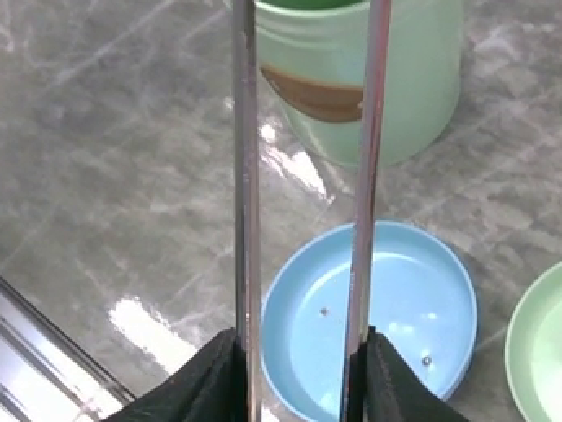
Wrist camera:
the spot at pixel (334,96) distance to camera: 28.2 cm
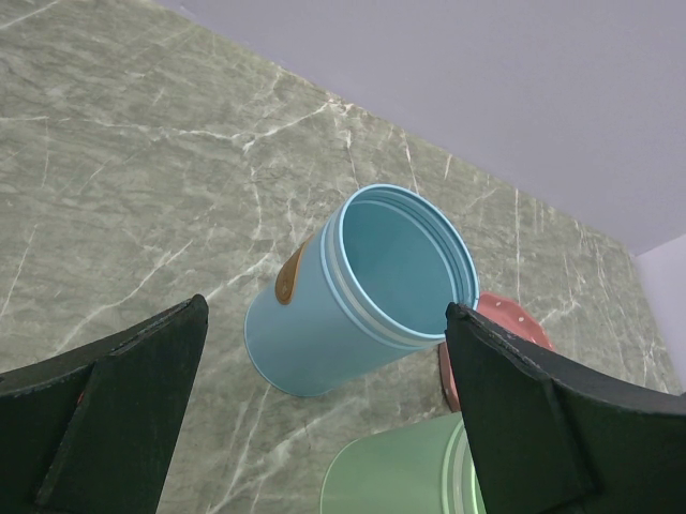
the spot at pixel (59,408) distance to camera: 7.3 cm
